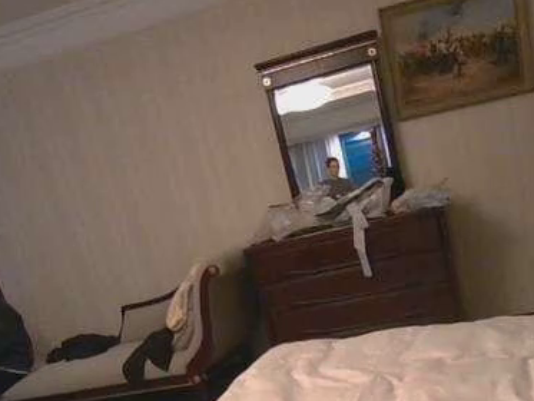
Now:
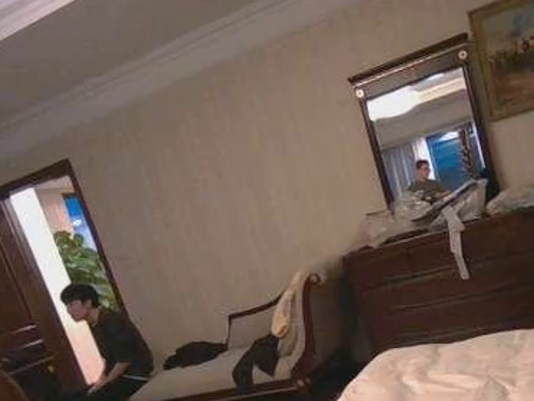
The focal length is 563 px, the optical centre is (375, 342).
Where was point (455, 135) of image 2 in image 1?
[367, 135]
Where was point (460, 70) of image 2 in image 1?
[368, 68]
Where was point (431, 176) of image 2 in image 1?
[342, 175]
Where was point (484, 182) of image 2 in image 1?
[390, 181]
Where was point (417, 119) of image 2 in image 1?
[327, 116]
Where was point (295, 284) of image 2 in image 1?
[193, 275]
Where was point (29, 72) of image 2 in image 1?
out of view
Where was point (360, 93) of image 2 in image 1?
[266, 82]
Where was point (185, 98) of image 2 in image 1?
[76, 70]
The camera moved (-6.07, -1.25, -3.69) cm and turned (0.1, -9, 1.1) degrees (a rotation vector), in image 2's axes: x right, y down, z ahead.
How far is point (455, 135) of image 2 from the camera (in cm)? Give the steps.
In image 1: (367, 135)
Lens distortion: small
Without the rotation = (367, 135) rotated by (-0.1, 9, -1.1) degrees = (452, 133)
Parallax in x = 452 - 455 = -3 px, too small to triangulate
Depth ~ 341.6 cm
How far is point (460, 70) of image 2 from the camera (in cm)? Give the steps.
In image 1: (368, 68)
Lens distortion: small
Without the rotation = (368, 68) rotated by (-0.1, 9, -1.1) degrees = (452, 66)
Parallax in x = 452 - 460 = -8 px, too small to triangulate
Depth ~ 329.4 cm
